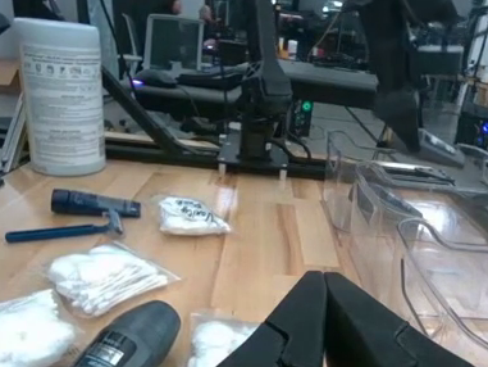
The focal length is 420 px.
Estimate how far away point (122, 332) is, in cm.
27.3
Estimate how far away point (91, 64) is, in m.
0.589
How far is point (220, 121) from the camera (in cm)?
110.7
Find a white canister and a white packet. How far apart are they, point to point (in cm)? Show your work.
White canister: at (60, 58), depth ~ 55.4 cm
White packet: at (97, 277), depth ~ 36.2 cm
Difference in the image plane ~ 30.0 cm
Depth difference = 55.4 - 36.2 = 19.2 cm
Straight-line distance = sqrt(difference in the image plane**2 + depth difference**2) = sqrt(30.0**2 + 19.2**2) = 35.6 cm
